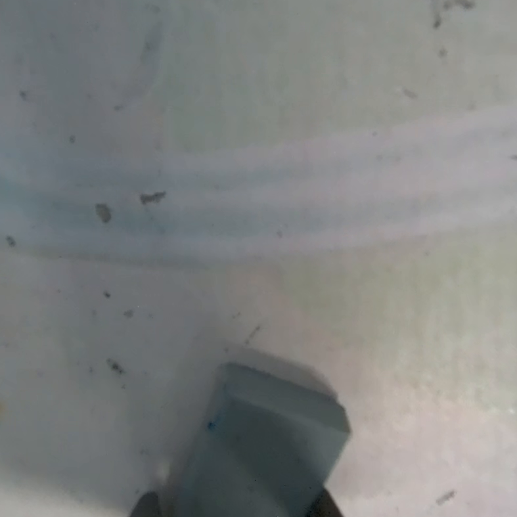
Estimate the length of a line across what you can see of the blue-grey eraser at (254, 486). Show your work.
Physical size: about 2.5 cm
Opposite edges: (188, 461), (309, 508)
Size in pixels = sqrt((309 - 188)^2 + (508 - 461)^2) = 130 px
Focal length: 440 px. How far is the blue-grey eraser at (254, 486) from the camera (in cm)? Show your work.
Distance = focal length * physical size / size in pixels = 440 * 2.5 / 130 = 8.5 cm
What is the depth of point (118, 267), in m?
0.08
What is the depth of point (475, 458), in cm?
8.8
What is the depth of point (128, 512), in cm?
9.4
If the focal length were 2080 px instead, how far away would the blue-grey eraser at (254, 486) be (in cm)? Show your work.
Distance = focal length * physical size / size in pixels = 2080 * 2.5 / 130 = 40.0 cm
